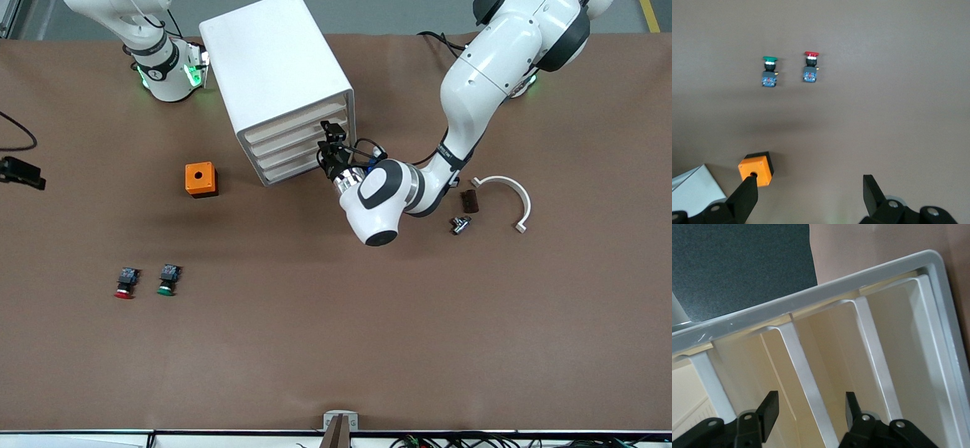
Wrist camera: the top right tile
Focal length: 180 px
### How far are the pincers' tips from the red button at 810,69? Report lengths in centimeters. A rough figure will do.
36 cm

